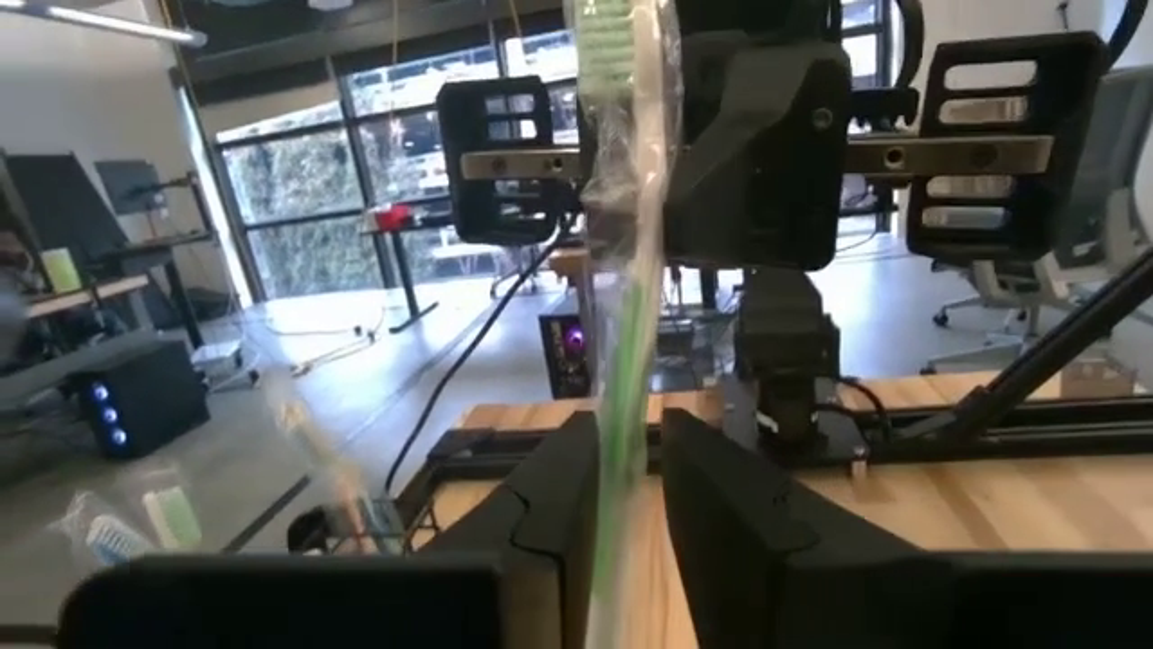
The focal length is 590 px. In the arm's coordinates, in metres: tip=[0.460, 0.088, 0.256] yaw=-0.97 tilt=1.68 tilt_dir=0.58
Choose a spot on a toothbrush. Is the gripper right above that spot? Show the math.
Toothbrush: pixel (624, 361)
Going straight down, the gripper lands at: (634, 431)
Error right in the image ≈ 0.000 m
Error up in the image ≈ 0.001 m
Image right, in the arm's axes = (cos(yaw), sin(yaw)) = (cos(-0.97), sin(-0.97)) = (0.565, -0.825)
Image up, in the arm's axes = (-sin(yaw), cos(yaw)) = (0.825, 0.565)
Move = error right × image right + error up × image up = 0.000 × (0.565, -0.825) + 0.001 × (0.825, 0.565) = (0.001, 0.001) m
Goal = tip + move = (0.460, 0.088) + (0.001, 0.001) = (0.461, 0.089) m
Length of the move = √(0.001² + 0.001²) = 0.001 m
Lined up (within 0.02 m)? 0.001 < 0.02, so yes
